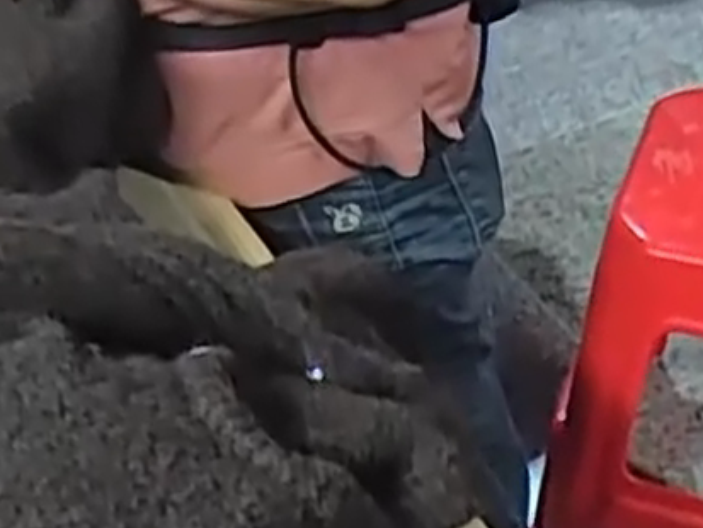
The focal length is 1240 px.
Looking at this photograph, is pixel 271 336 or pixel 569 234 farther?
pixel 569 234

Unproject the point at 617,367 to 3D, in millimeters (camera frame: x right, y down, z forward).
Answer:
(267, 104, 1229)

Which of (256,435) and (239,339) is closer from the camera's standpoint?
(256,435)

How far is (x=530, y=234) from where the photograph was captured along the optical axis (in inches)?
75.11

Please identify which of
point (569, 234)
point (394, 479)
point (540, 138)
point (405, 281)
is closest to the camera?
point (394, 479)

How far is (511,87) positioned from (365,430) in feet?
5.329

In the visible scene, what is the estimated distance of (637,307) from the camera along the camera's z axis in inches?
47.09

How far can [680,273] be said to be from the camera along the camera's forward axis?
1.171m

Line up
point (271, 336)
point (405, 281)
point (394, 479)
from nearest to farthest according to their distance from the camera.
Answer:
1. point (394, 479)
2. point (271, 336)
3. point (405, 281)

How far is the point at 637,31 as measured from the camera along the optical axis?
93.64 inches

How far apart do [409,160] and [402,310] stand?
136 mm

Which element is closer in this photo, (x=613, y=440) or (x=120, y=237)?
(x=120, y=237)

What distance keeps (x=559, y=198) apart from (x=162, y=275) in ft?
4.701

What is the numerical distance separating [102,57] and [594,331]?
64.6 centimetres

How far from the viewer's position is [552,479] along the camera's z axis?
4.824ft

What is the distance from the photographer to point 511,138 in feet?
6.873

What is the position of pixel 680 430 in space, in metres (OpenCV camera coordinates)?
(0.432, 0.219, 1.602)

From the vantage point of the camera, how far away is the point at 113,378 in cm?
55.1

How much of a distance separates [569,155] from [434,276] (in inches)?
46.88

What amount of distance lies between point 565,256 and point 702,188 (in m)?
0.648

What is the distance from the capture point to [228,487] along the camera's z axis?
530 mm

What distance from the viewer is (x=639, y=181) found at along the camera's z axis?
1242mm

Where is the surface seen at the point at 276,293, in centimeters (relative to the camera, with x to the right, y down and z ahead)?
(-3.9, 1.6, 66.4)
